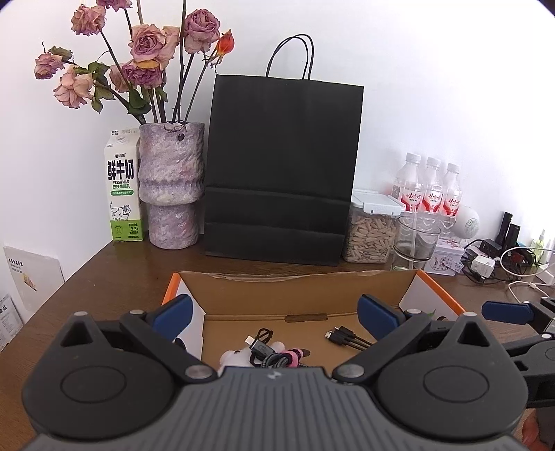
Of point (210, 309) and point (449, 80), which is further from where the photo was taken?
point (449, 80)

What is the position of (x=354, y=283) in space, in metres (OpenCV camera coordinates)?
(0.102, 0.066, 0.323)

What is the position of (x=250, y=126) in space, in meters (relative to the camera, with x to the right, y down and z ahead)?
(-0.041, -0.174, 0.402)

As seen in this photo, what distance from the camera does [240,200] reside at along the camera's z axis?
44.2cm

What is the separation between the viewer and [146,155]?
402 mm

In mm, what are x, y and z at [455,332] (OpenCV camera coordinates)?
(63, 35, 70)

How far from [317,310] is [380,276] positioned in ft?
0.32

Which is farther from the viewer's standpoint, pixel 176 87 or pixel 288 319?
pixel 176 87

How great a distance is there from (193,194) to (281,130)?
0.19 metres

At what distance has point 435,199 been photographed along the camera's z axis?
1.626ft

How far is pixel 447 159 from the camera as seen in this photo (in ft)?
1.67

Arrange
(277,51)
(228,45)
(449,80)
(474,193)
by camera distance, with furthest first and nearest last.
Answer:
1. (474,193)
2. (449,80)
3. (277,51)
4. (228,45)

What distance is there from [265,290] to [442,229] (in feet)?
1.53

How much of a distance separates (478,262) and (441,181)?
8.34 inches

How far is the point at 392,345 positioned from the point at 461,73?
0.70 metres

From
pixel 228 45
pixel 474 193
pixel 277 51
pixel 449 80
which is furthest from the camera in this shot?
pixel 474 193

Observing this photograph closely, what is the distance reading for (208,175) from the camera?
429 mm

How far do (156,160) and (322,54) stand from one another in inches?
15.31

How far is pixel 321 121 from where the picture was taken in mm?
391

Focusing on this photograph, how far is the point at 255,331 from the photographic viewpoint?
0.986 feet

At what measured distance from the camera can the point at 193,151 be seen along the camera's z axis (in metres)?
0.43

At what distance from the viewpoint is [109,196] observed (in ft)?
1.46
